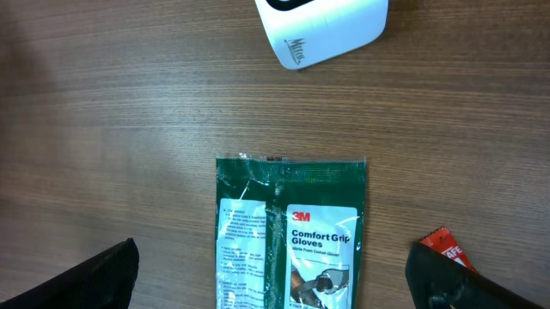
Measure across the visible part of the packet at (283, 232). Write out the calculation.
Real size ≈ 13.6 cm
Edges: (215, 231), (361, 234)
Apparent size = √((361 − 215)² + (234 − 231)²) = 146 px
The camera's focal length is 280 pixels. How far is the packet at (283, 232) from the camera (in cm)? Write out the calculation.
Depth = focal length × real size / apparent size = 280 × 13.6 / 146 = 26.1 cm
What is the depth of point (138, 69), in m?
0.30
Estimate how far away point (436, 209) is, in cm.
22.9
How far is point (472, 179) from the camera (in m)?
0.22
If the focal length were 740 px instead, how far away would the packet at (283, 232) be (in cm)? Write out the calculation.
Depth = focal length × real size / apparent size = 740 × 13.6 / 146 = 68.9 cm
